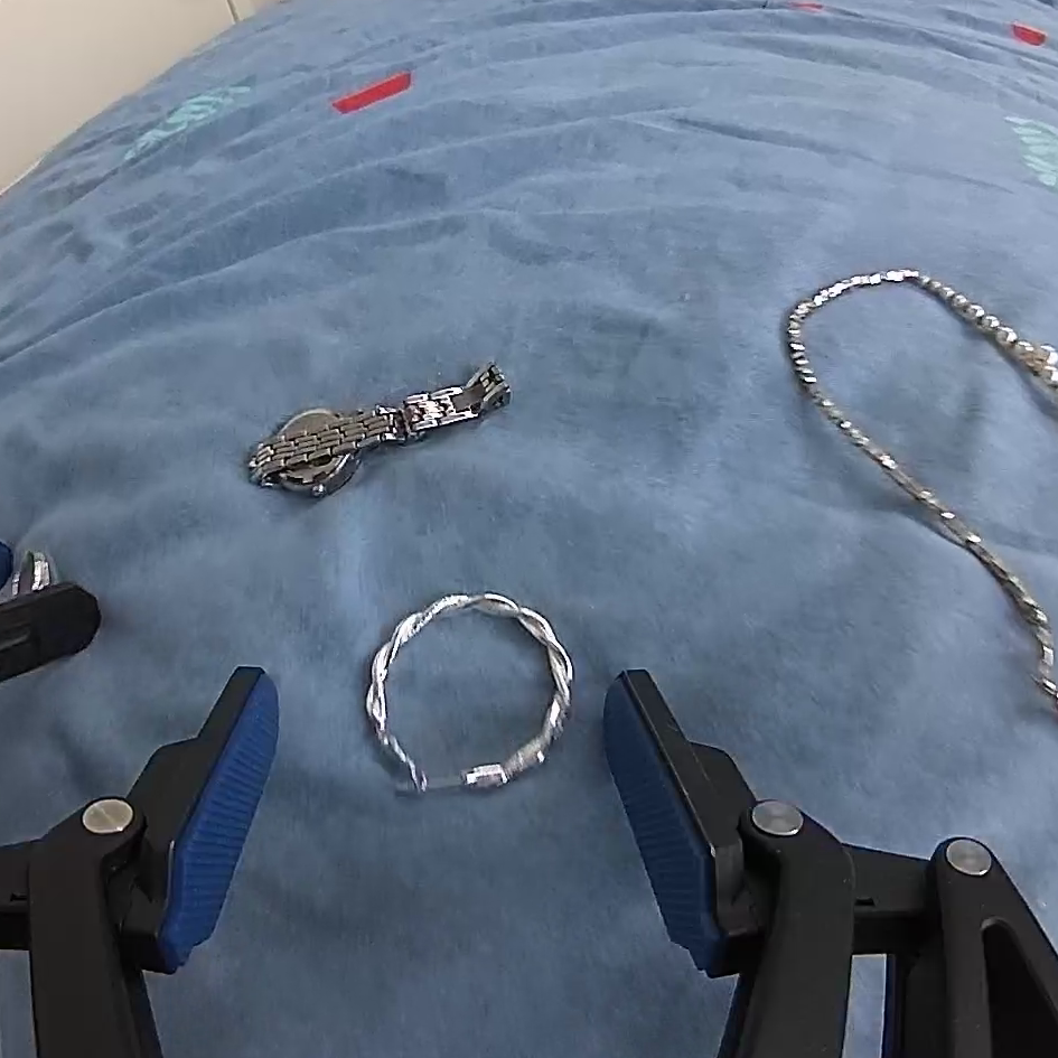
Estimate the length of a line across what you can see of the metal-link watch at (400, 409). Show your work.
Real size ≈ 6.6 cm
Edges: (257, 482), (490, 364)
Size in the image = √((490 − 257)² + (482 − 364)²) = 261 px
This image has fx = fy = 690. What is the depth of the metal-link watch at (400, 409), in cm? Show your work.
Distance = focal length × real size ÷ size in the image = 690 × 6.6 ÷ 261 = 17.4 cm
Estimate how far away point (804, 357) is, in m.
0.147
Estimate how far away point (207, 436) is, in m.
0.185
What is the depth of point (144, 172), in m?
0.348
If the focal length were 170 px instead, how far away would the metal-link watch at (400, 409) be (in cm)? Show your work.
Distance = focal length × real size ÷ size in the image = 170 × 6.6 ÷ 261 = 4.3 cm
